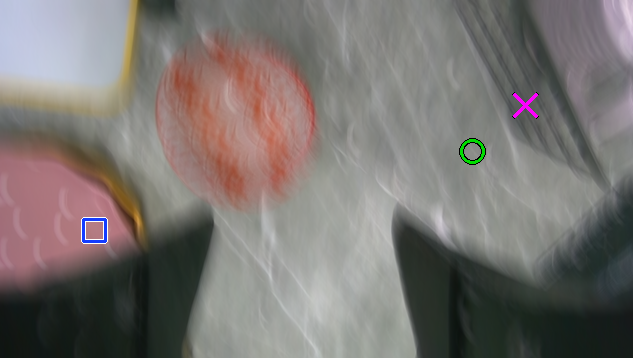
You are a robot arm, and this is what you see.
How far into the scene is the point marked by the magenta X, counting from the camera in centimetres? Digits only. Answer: 29.3
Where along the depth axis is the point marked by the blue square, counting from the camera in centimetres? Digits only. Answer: 29.7
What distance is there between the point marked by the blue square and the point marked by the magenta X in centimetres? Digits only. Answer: 41.5
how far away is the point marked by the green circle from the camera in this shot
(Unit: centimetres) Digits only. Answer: 32.0
